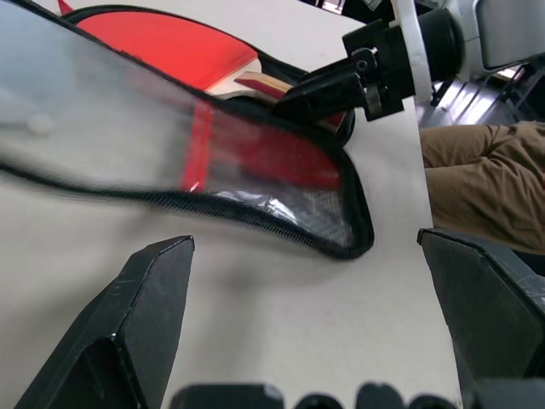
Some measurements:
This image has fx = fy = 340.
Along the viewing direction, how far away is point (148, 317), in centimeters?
approx. 6.8 cm
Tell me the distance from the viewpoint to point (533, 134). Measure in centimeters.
approx. 76.6 cm
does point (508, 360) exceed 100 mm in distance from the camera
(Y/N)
N
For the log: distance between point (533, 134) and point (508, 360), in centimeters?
approx. 91.3 cm
